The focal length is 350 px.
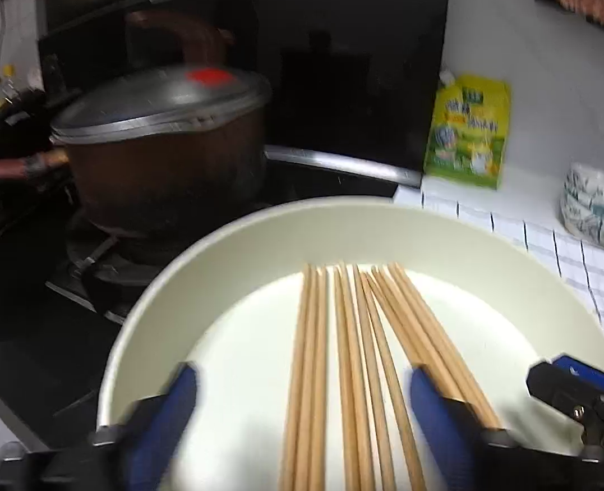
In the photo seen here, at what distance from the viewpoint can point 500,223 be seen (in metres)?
0.378

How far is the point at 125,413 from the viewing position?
0.420 feet

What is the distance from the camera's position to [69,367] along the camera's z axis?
218mm

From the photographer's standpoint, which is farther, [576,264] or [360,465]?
[576,264]

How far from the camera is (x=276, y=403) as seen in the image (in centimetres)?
18.4

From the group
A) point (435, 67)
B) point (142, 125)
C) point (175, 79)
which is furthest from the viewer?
point (435, 67)

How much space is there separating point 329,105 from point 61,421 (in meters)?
0.493

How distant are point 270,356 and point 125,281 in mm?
128

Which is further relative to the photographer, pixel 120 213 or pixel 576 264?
pixel 576 264

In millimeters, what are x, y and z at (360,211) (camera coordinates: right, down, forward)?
(44, -26, 258)

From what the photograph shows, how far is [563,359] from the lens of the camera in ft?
0.442

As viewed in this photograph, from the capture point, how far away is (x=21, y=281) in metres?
0.297

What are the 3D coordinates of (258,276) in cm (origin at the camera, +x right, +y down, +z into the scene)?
(-3.2, 2.3, 25.0)

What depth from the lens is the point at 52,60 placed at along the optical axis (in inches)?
22.38

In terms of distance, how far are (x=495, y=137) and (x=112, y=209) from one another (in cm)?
51.7

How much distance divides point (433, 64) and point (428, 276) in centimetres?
30.0

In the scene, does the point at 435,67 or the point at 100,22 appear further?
the point at 100,22

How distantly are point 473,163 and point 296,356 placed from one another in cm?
43.2

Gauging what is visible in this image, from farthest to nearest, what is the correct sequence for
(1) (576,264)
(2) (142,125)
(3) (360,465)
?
(1) (576,264) → (2) (142,125) → (3) (360,465)

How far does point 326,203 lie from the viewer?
254 millimetres

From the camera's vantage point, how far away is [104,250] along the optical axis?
23.9 centimetres

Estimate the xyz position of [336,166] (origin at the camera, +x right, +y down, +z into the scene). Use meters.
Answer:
(0.053, -0.122, 0.517)

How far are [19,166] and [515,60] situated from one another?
62.5 cm
